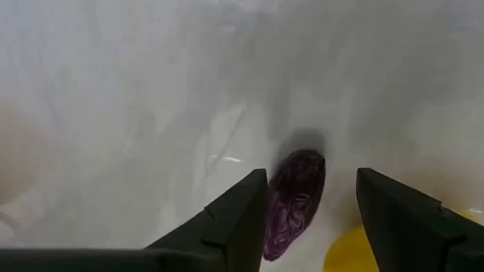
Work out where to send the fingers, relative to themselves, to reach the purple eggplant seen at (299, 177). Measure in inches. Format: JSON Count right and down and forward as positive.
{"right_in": -0.1, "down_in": 0.0, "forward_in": 0.2}
